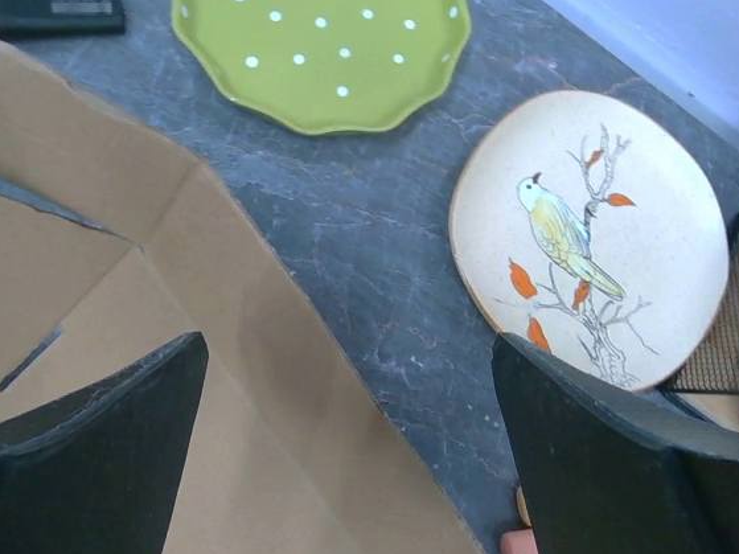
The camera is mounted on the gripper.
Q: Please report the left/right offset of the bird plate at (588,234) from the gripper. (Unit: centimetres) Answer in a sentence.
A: With respect to the gripper tips, the lateral displacement of the bird plate at (588,234) is 16 cm right.
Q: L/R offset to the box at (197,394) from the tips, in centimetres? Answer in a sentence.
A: The left/right gap between the gripper fingers and the box at (197,394) measures 4 cm left.
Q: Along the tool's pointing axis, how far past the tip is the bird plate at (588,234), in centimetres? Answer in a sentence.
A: Along the gripper's pointing direction, the bird plate at (588,234) lies ahead of the fingertips by 17 cm.
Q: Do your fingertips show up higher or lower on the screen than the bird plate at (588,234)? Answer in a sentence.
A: In the picture, the fingertips appear lower than the bird plate at (588,234).
